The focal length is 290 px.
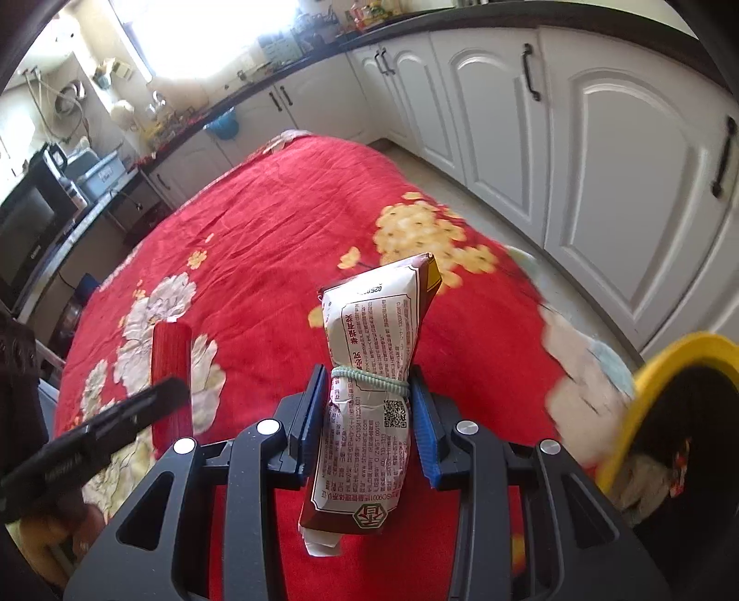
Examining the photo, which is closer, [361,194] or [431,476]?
[431,476]

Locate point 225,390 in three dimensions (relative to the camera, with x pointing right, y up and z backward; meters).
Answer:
(-0.101, -0.062, -0.177)

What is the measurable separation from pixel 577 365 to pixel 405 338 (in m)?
0.092

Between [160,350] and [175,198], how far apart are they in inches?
63.71

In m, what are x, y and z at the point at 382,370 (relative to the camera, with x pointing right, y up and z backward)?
(0.006, -0.026, -0.107)

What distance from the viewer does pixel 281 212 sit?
284 millimetres

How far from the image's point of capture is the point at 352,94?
4.020ft

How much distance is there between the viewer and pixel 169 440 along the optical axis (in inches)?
4.81

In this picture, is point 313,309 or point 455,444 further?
point 313,309

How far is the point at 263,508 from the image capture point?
0.048m

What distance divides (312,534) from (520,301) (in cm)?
14.8

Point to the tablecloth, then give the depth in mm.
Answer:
(277,231), 264 mm

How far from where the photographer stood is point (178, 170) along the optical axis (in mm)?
1174

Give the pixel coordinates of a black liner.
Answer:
(670, 393)

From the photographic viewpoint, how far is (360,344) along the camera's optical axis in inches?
4.30

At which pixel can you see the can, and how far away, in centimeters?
[172, 370], 13.8 centimeters

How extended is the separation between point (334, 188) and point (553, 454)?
272mm

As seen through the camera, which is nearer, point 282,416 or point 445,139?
point 282,416

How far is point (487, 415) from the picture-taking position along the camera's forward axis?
0.368 feet

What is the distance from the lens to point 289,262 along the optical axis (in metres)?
0.230
